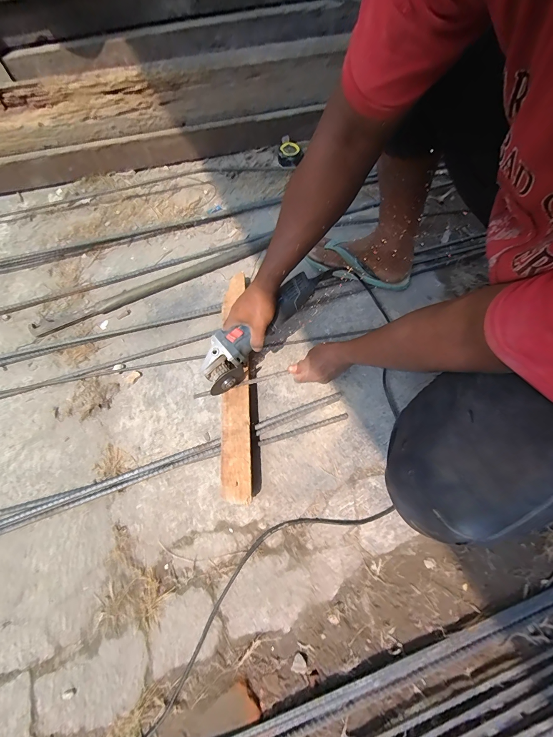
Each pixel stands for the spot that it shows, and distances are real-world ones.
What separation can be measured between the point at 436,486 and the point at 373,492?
0.339 m

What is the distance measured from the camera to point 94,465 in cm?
63.2

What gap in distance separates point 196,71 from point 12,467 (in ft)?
3.311

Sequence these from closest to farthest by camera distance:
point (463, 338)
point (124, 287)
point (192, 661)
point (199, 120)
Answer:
point (463, 338) < point (192, 661) < point (124, 287) < point (199, 120)

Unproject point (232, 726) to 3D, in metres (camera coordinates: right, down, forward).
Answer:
(-0.066, 0.543, 0.468)

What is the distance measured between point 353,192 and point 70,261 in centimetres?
75.9

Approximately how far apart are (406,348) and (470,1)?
29.8 centimetres

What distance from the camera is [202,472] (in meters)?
0.618

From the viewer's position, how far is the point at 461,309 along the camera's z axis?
0.343 meters

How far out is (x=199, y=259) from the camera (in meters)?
0.804

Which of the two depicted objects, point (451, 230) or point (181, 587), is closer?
point (181, 587)

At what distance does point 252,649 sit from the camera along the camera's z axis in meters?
0.506

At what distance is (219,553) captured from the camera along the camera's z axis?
0.563 m

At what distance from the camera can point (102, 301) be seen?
2.460ft

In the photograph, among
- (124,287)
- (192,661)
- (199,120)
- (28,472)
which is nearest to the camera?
(192,661)

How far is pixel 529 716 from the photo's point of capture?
0.476m

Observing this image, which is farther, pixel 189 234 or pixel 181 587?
pixel 189 234

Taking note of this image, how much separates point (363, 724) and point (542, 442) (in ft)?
1.766

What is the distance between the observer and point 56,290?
785 mm

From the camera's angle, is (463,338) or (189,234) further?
(189,234)

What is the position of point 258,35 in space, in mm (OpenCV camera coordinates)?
(-51, -936, 868)

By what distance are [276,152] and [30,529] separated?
113.5 cm

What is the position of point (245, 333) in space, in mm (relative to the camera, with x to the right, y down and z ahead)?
(-56, -63, 562)
